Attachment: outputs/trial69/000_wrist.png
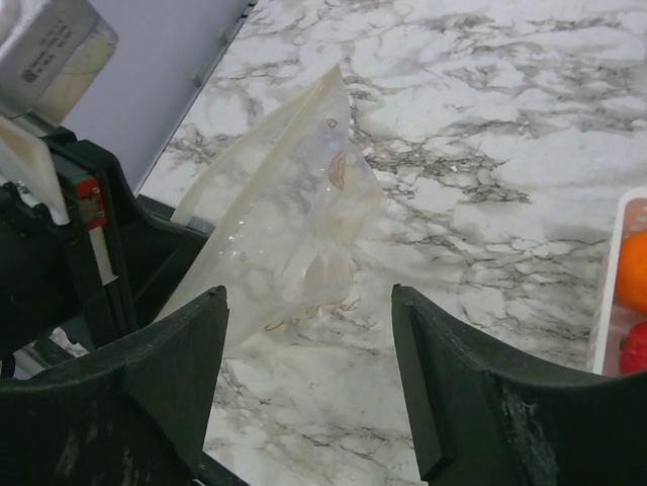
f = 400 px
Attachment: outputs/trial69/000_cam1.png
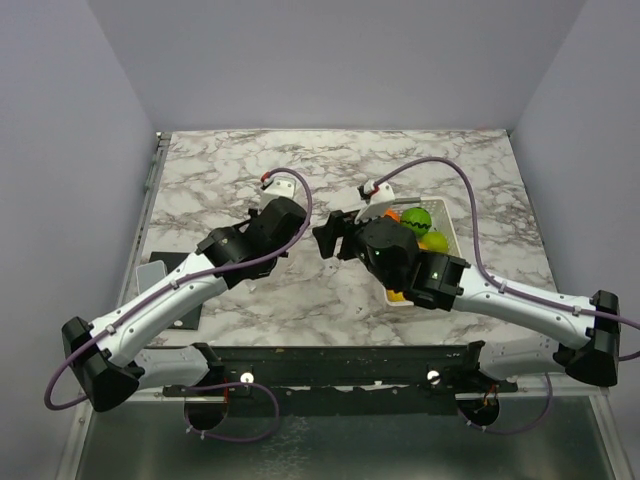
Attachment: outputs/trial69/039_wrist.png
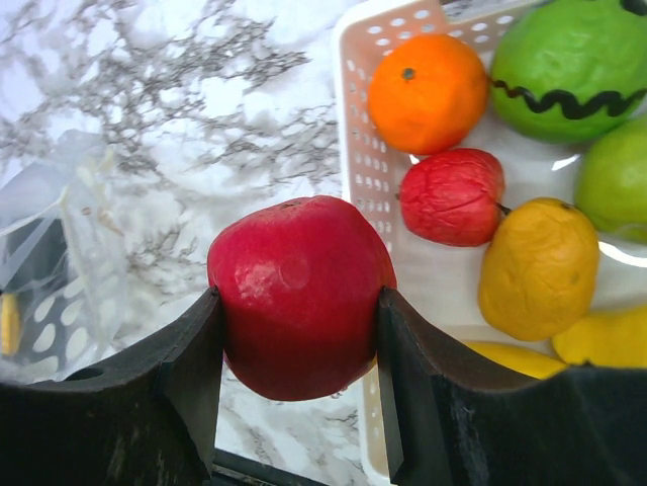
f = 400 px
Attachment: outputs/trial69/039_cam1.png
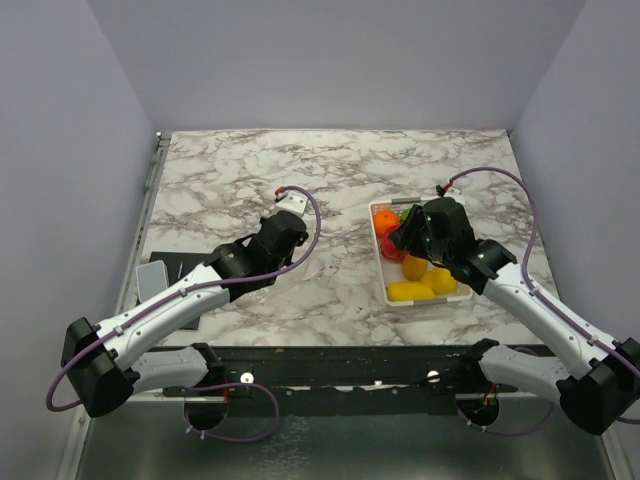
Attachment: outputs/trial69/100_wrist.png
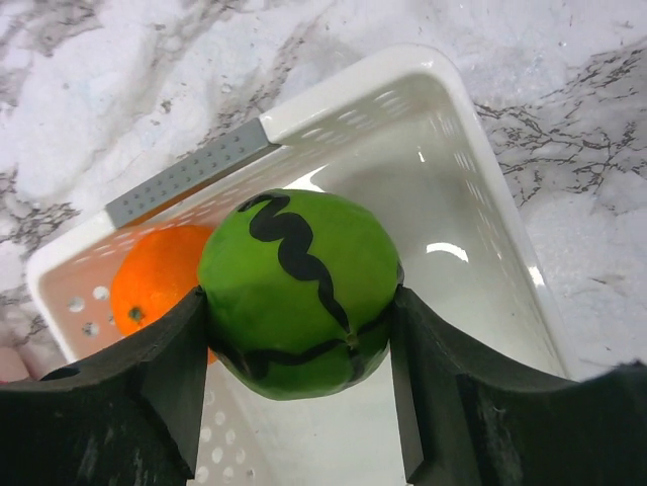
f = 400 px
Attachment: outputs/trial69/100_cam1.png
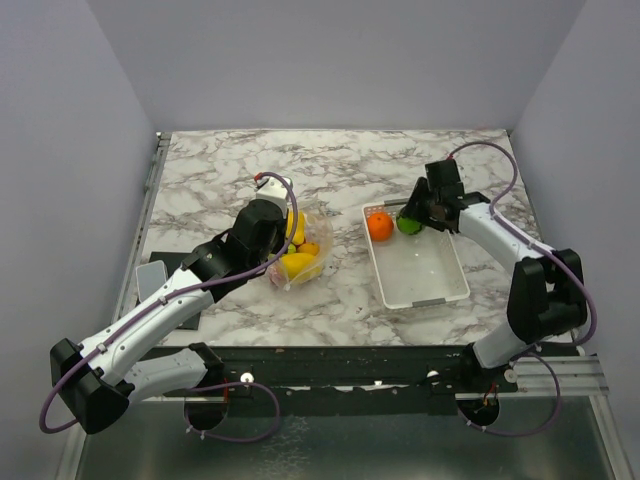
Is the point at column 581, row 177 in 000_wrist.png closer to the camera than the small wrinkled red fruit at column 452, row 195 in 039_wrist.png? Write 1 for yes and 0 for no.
0
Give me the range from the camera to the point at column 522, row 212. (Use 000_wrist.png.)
about 41.0 centimetres
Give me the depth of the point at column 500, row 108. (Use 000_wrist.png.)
about 46.6 centimetres
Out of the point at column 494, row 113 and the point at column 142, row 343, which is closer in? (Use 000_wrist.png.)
the point at column 142, row 343
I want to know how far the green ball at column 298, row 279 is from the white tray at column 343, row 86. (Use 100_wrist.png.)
about 6.5 centimetres
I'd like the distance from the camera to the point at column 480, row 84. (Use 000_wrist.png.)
about 49.0 centimetres
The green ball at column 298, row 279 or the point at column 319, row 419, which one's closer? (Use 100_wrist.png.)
the green ball at column 298, row 279
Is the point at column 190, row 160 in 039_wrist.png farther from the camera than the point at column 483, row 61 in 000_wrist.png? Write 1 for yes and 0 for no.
0
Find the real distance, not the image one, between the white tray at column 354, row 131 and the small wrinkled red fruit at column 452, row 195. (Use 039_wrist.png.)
about 7.4 centimetres
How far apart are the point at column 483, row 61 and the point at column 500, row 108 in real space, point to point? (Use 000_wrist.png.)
about 8.2 centimetres
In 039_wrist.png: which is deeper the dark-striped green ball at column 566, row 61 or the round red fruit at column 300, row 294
the dark-striped green ball
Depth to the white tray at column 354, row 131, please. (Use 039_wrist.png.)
about 25.3 centimetres
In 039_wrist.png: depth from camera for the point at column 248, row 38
about 37.3 centimetres
